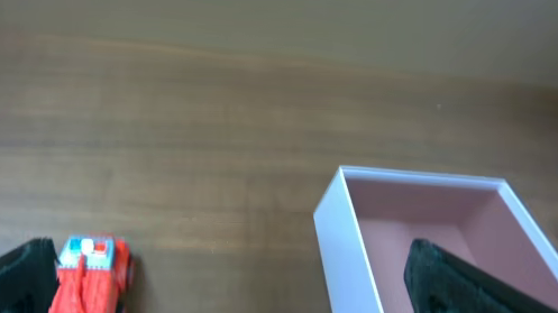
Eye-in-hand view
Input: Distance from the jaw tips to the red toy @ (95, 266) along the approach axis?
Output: 13.7 cm
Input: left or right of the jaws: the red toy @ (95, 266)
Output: left
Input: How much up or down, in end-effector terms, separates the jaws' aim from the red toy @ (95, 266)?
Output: down: 15.1 cm
